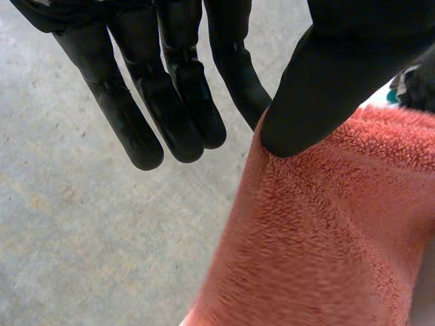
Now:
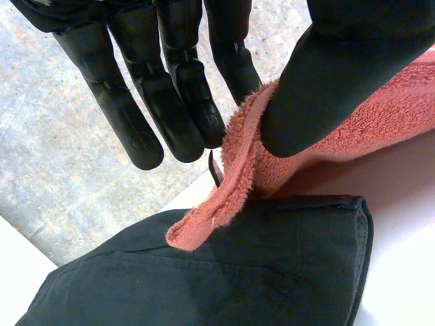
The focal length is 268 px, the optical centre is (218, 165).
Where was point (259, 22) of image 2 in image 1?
[237, 141]
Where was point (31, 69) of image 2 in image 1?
[43, 226]
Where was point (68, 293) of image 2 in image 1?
out of view
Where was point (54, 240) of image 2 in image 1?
out of view
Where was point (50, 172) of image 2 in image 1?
[64, 319]
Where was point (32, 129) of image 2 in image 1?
[45, 282]
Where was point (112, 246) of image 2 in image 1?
out of view
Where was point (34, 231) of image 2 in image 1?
out of view
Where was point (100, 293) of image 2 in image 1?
out of view
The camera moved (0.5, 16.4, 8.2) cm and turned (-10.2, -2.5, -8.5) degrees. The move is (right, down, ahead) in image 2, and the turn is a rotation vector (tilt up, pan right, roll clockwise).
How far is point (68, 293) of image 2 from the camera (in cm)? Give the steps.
Match in image 1: out of view, so can't triangulate
Depth ≈ 23.6 cm
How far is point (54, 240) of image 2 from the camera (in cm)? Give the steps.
Match in image 1: out of view, so can't triangulate
Depth ≈ 57.2 cm
